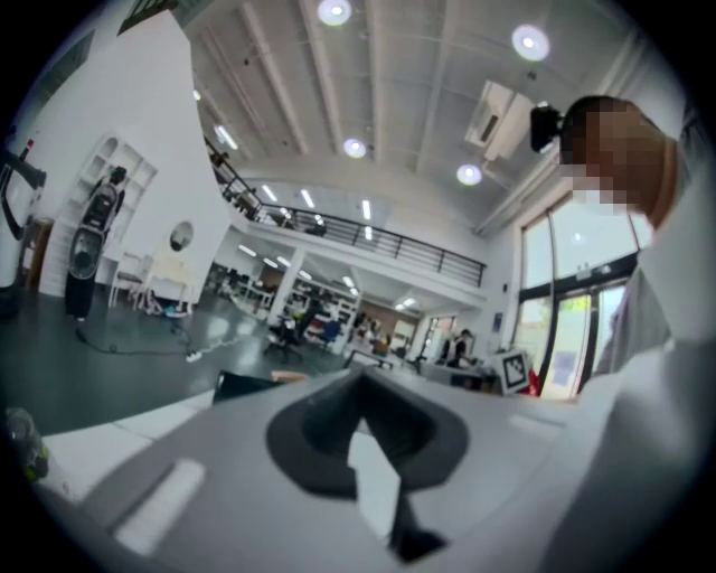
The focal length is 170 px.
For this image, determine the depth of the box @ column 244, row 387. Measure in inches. 15.8 in
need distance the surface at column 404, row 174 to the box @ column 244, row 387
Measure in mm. 6043 mm
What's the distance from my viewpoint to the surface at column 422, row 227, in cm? 447.8 cm
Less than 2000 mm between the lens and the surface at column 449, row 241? no
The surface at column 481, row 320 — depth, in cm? 358.8 cm
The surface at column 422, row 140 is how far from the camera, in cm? 347.7 cm
